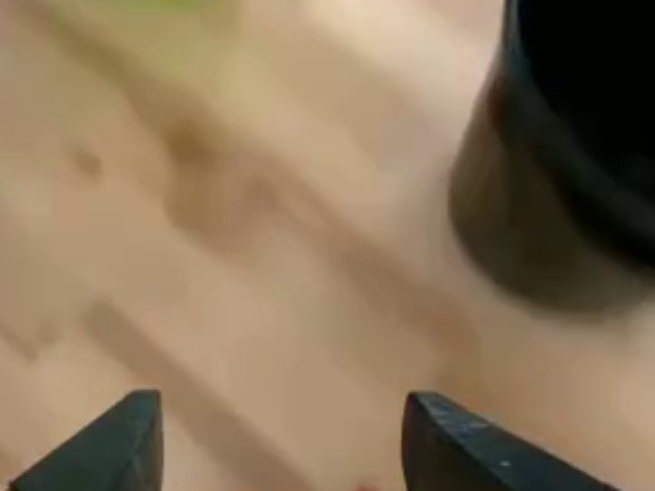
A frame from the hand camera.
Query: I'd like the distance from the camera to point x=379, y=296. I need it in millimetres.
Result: 335 millimetres
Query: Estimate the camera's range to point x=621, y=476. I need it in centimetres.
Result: 32.0 centimetres
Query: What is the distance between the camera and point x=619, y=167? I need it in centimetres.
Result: 37.8 centimetres
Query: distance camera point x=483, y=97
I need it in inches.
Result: 11.4 inches
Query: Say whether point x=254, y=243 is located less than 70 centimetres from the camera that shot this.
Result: Yep
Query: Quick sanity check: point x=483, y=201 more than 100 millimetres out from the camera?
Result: Yep
